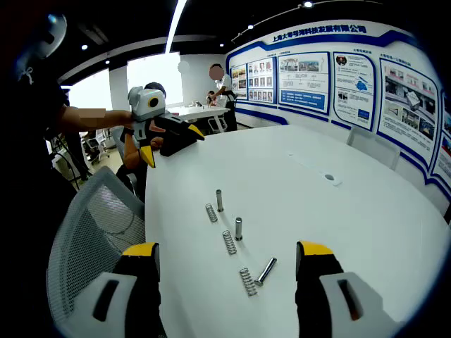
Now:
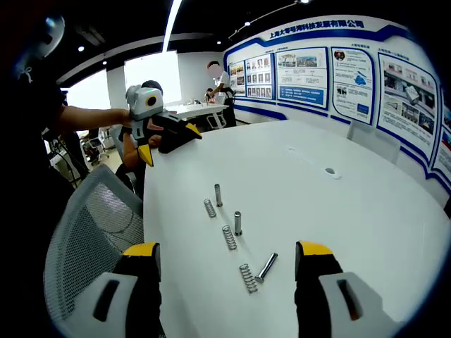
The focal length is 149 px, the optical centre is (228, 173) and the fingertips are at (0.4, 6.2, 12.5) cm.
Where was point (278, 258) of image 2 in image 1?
[277, 262]
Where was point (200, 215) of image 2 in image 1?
[201, 219]
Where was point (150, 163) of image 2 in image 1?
[152, 164]
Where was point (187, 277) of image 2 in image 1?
[187, 279]
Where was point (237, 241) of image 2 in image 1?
[237, 246]
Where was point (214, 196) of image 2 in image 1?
[215, 201]
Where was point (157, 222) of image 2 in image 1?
[157, 224]
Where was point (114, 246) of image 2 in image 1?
[114, 247]
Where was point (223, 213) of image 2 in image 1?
[224, 217]
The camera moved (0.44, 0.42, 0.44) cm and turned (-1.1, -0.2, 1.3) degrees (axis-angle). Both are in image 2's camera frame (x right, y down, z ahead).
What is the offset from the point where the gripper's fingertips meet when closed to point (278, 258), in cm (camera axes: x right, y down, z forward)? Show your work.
Match in image 1: (277, 262)
Lens distortion: too large to triangulate
Depth ≈ 22.1 cm
Right of the camera ≈ 8.8 cm
Down from the camera ≈ 14.9 cm
Offset = (right, down, depth) - fingertips = (8.8, 14.9, 22.1) - (0.4, 6.2, 12.5) = (8.4, 8.7, 9.6) cm
Is that point where the fingertips would close? no
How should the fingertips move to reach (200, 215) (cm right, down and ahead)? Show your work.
Match in image 1: (201, 219)
Lens distortion: small
With the camera's turn undone = (201, 219) rotated by (1.1, 0.2, -1.3) degrees = (203, 216)
Shift in x = 203 - 200 = 3 px, too small to triangulate
Depth ≈ 32.3 cm
Right of the camera ≈ -6.3 cm
Down from the camera ≈ 9.5 cm
Offset = (right, down, depth) - fingertips = (-6.3, 9.5, 32.3) - (0.4, 6.2, 12.5) = (-6.7, 3.3, 19.8) cm
Is that point where the fingertips would close? no
